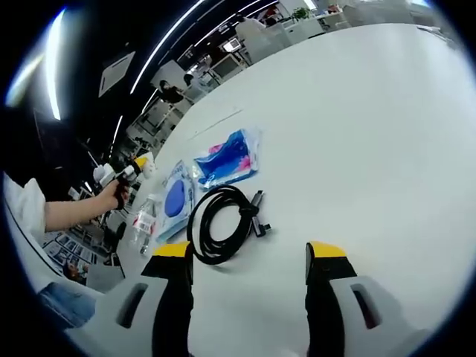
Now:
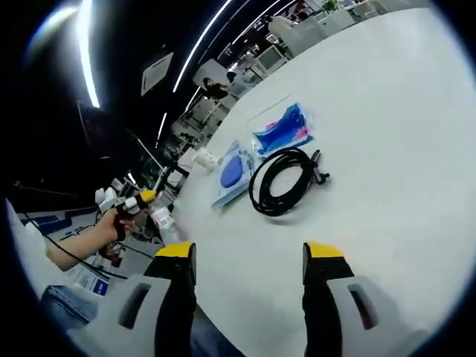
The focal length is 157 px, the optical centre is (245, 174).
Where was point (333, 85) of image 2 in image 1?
[287, 104]
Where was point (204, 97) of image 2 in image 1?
[160, 100]
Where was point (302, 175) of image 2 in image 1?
[240, 223]
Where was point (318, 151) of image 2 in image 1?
[260, 192]
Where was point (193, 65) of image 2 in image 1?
[153, 65]
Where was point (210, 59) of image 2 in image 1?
[171, 61]
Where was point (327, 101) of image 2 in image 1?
[278, 125]
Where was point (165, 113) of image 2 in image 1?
[121, 116]
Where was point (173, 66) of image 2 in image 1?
[133, 66]
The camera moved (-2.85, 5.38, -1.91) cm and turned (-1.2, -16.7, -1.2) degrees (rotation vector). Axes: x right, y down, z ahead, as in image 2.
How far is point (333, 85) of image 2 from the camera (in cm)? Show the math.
Same point in image 1: (287, 104)
Lens distortion: too large to triangulate
Depth by eye ≈ 27.2 cm
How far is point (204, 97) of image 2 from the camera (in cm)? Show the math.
Same point in image 1: (160, 100)
Lens distortion: too large to triangulate
Depth by eye ≈ 504.2 cm
